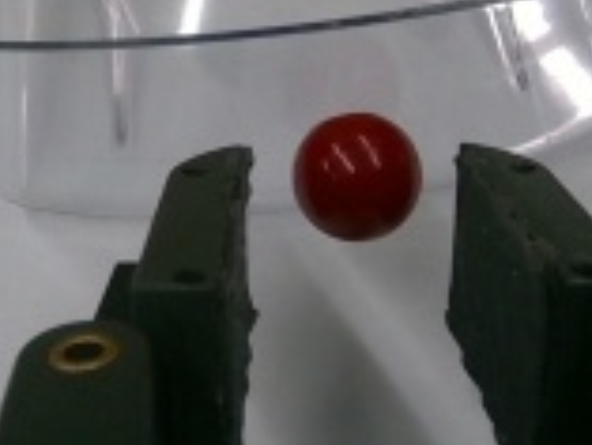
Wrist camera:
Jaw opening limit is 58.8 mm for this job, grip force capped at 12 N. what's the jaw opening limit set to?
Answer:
58.8 mm
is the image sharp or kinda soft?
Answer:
It's a bit soft and low-res, though the main shapes are still easy to make out.
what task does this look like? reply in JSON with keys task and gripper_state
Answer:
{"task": "likely lining up to grasp the red ball", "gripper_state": "open"}
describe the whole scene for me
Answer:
Two dark gripper jaws come in from the left and right, open, with a glossy red ball between them in the view. Behind is a clear, see-through curved object with a dark rim line, on a pale surface.
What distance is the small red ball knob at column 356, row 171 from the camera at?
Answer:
9 centimetres, roughly.
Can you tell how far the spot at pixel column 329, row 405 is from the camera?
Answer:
It's roughly 13 centimetres from the lens.
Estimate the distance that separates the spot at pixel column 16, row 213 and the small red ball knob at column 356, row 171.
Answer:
approx 8 centimetres
